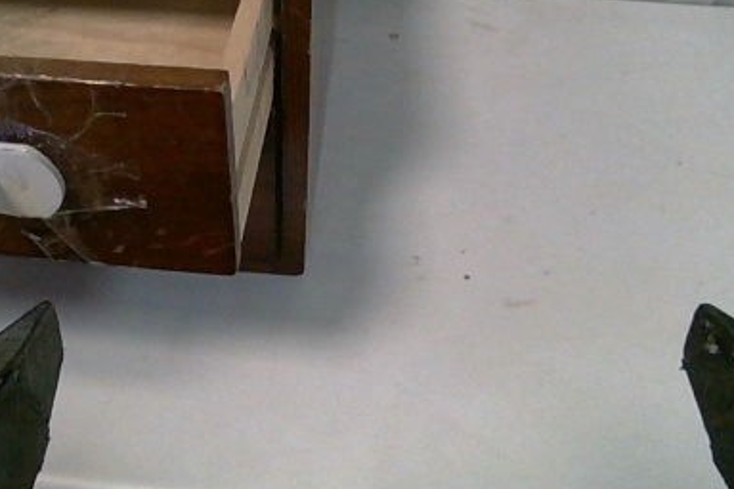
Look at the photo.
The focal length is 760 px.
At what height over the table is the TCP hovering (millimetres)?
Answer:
roughly 231 millimetres
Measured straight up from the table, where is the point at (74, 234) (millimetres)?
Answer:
roughly 133 millimetres
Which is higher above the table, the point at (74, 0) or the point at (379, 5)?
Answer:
the point at (74, 0)
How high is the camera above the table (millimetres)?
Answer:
roughly 312 millimetres
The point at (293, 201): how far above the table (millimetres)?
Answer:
roughly 58 millimetres
